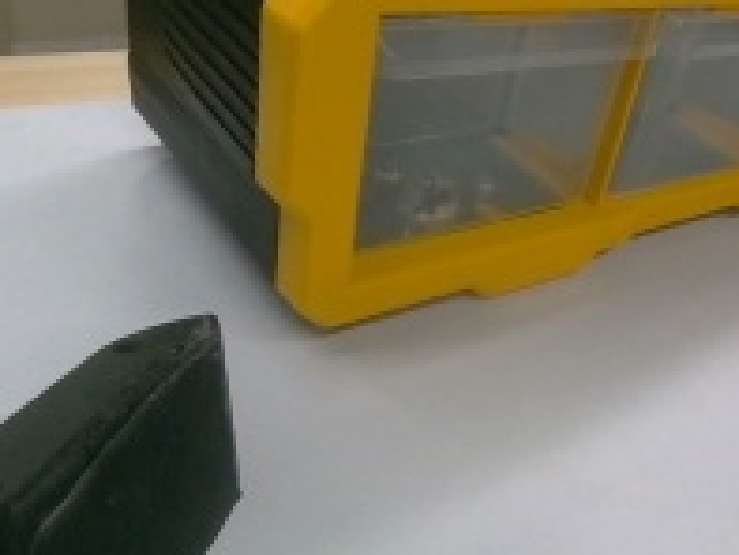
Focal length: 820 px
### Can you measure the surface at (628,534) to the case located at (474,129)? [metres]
Around 0.138m.

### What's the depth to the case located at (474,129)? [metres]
Around 0.272m.

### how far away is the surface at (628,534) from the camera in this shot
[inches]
Around 8.7in.

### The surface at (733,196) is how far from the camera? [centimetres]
Around 37.0cm.

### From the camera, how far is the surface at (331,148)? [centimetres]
Around 22.6cm.

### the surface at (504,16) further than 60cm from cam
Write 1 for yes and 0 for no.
0

